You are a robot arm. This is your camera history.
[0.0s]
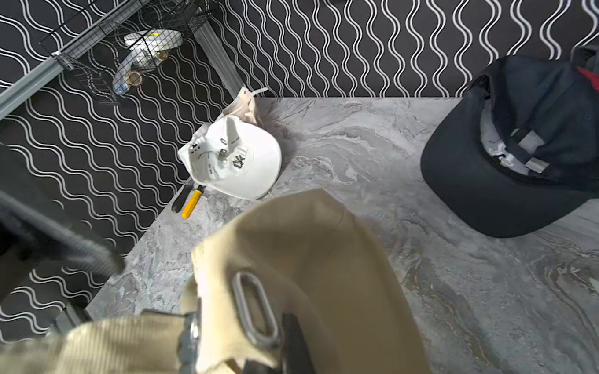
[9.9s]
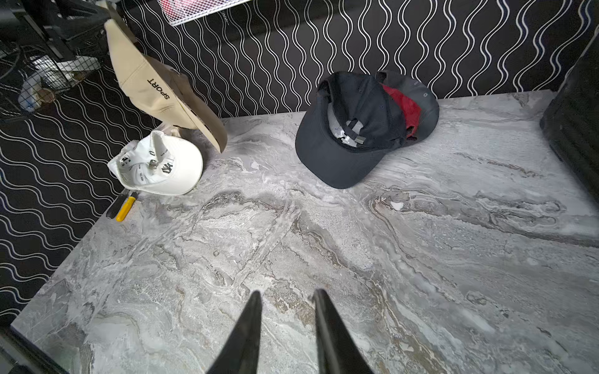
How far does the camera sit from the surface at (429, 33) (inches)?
18.1 inches.
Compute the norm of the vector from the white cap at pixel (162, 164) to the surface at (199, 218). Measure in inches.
9.6 inches.
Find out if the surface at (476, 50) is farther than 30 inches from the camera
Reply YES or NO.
NO.
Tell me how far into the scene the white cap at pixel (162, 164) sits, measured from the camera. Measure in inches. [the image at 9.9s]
25.1 inches.
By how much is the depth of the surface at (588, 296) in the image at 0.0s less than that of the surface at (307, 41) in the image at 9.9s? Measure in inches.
7.2 inches.
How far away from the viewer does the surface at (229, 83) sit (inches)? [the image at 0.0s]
38.0 inches.
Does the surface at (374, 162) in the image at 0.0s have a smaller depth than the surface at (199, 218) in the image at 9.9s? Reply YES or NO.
NO.
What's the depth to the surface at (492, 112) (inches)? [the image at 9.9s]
18.0 inches.
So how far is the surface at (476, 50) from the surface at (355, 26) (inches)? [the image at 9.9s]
10.5 inches.
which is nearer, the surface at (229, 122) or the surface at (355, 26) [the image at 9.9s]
The surface at (355, 26).
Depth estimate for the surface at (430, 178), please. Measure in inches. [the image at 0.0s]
18.5 inches.
